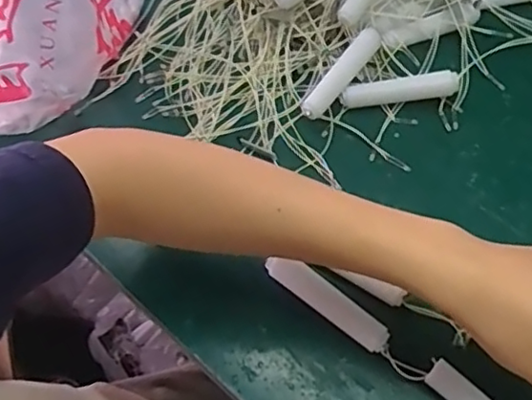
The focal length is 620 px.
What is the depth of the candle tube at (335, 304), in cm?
39.5
